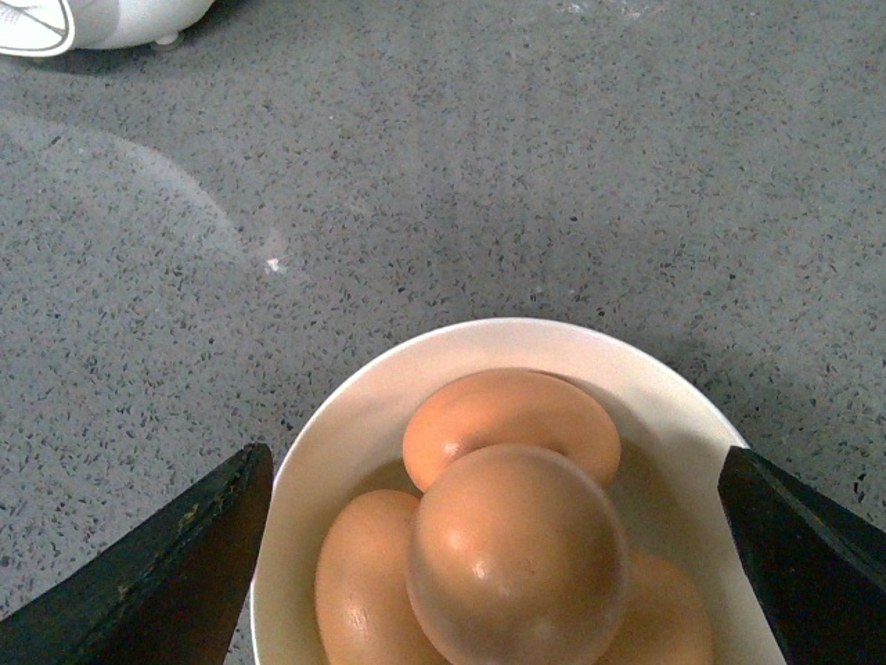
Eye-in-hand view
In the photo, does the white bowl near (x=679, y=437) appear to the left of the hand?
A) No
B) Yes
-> A
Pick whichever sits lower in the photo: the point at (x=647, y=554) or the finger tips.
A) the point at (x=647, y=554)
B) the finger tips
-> A
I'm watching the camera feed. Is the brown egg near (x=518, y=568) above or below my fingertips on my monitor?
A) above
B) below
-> B
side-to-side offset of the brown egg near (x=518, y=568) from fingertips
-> right by 4 millimeters
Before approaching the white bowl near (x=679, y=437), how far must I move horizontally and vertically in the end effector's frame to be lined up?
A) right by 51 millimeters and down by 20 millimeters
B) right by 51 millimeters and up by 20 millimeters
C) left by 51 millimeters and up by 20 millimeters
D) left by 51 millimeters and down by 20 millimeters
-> A
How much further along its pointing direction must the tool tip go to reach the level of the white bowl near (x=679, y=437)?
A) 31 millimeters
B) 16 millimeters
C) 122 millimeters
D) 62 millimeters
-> A
